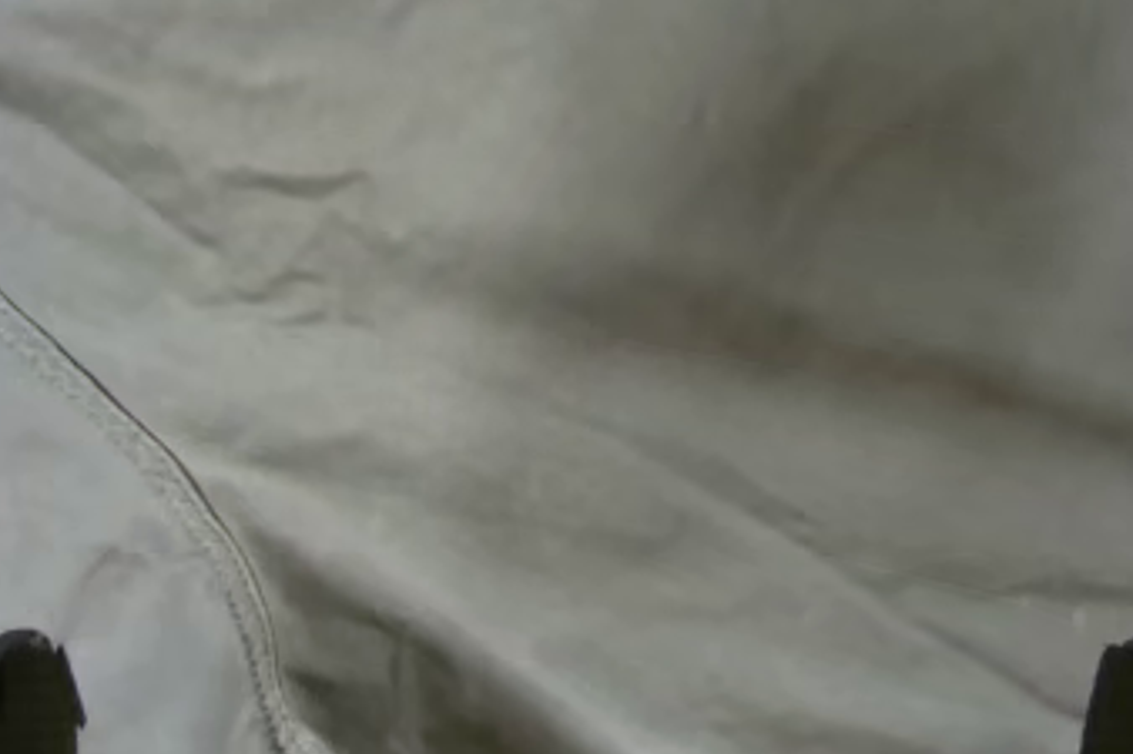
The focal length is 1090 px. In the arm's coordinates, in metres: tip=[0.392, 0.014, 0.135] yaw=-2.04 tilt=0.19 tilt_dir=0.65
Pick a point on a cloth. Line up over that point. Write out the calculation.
Cloth: at (601, 229)
Spot straight below the gripper: (699, 232)
Gap right in the image ≈ -0.021 m
Gap up in the image ≈ -0.001 m
Image right, in the arm's axes = (cos(yaw), sin(yaw)) = (cos(-2.04), sin(-2.04)) = (-0.452, -0.892)
Image up, in the arm's axes = (-sin(yaw), cos(yaw)) = (0.892, -0.452)
Move = gap right * image right + gap up * image up = -0.021 * (-0.452, -0.892) + (-0.001) * (0.892, -0.452) = (0.009, 0.019) m
New position = tip + move = (0.392, 0.014) + (0.009, 0.019) = (0.401, 0.033) m
Length of the move = sqrt(0.009^2 + 0.019^2) = 0.021 m
Already lined up (within 0.02 m)? 0.021 >= 0.02, so no
